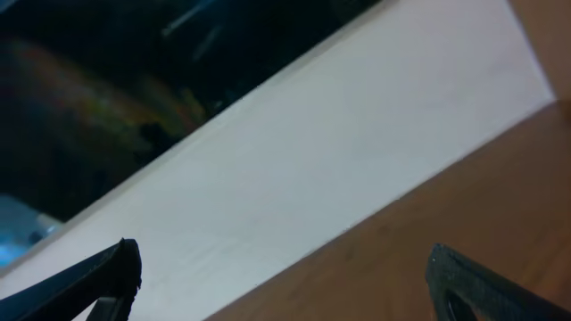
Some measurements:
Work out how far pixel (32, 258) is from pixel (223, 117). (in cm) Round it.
56cm.
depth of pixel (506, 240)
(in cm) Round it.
39cm.
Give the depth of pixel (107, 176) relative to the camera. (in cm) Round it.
76cm.
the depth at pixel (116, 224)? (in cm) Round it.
64cm.
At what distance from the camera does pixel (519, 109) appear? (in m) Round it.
0.61m.
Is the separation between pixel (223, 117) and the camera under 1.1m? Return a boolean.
True
